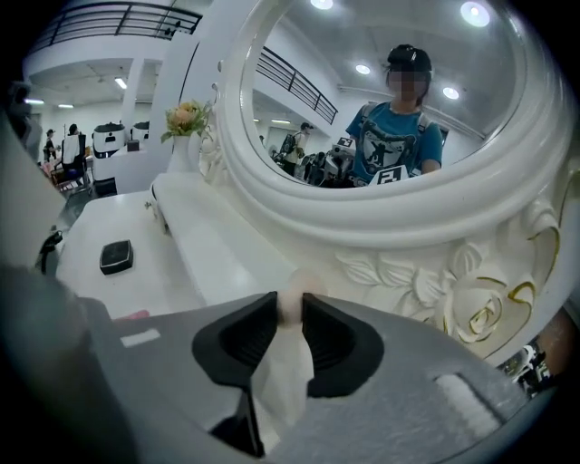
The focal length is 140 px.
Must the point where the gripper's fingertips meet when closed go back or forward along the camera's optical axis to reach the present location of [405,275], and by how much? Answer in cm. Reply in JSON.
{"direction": "back", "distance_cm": 1.9}

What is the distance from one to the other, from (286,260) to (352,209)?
0.345ft

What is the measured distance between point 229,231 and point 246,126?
196 mm

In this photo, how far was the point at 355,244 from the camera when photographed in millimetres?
107

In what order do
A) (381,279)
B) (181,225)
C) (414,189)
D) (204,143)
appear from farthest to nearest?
(204,143)
(181,225)
(381,279)
(414,189)

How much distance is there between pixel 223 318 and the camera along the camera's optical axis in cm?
6.2

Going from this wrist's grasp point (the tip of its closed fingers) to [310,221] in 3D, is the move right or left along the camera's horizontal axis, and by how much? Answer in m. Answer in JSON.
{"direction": "right", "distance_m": 0.027}

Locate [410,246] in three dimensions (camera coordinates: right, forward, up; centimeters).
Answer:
(8.7, 8.0, -1.3)

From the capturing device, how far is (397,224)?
8.5cm

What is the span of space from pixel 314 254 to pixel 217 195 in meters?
0.255

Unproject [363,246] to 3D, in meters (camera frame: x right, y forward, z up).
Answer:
(0.060, 0.103, -0.015)

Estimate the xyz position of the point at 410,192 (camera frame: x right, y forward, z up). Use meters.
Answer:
(0.084, 0.076, 0.025)

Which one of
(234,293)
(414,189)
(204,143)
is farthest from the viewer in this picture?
(204,143)

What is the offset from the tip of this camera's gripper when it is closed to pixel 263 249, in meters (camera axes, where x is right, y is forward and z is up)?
(-0.030, 0.081, 0.023)

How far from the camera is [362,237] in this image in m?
0.102

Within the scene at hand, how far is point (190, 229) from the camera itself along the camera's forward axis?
0.176m

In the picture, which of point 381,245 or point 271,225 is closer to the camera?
point 381,245

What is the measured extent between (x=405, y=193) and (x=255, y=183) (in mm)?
165

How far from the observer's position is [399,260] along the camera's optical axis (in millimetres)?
90

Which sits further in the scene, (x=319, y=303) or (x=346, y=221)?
(x=346, y=221)

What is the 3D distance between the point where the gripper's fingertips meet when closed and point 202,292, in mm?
84

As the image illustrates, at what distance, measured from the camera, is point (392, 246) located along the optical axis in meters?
0.089

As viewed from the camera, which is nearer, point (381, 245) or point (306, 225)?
point (381, 245)

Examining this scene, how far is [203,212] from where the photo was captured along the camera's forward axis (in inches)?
8.61

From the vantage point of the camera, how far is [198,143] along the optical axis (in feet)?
1.243

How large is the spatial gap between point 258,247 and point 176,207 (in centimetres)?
17.5

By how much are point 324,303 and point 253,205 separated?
15.5cm
